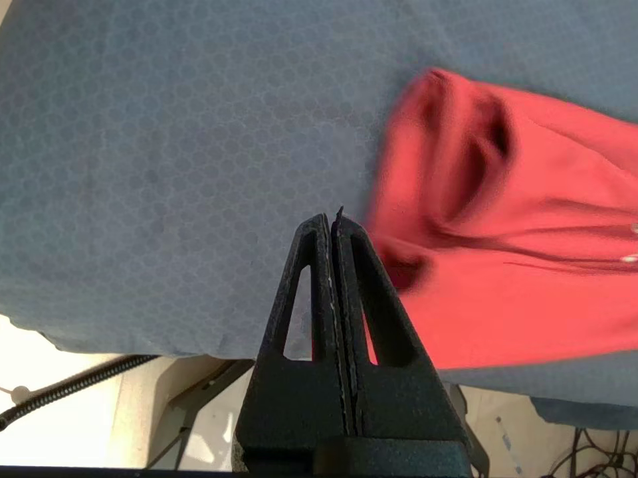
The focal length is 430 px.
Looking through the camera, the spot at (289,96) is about 209 mm away.
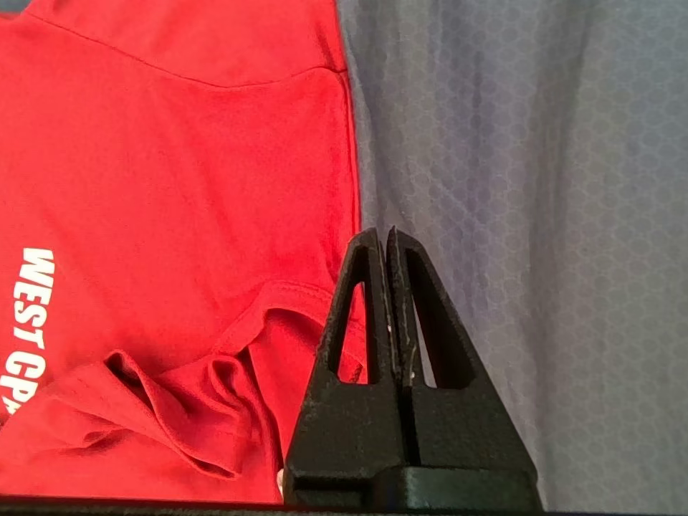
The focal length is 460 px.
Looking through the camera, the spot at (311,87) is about 218 mm away.
